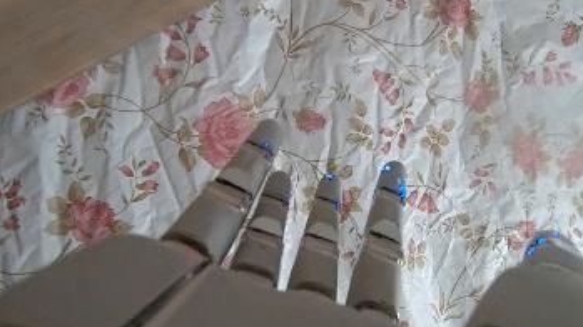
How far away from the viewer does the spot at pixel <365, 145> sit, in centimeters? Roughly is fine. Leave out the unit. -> 54
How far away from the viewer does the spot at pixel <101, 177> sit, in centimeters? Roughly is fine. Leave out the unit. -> 51
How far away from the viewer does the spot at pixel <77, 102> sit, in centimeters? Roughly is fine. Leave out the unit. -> 52
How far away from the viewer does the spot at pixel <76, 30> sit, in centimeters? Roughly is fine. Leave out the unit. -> 43
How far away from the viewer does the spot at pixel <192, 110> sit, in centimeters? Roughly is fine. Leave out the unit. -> 53
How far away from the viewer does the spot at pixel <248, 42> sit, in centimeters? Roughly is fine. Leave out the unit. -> 54
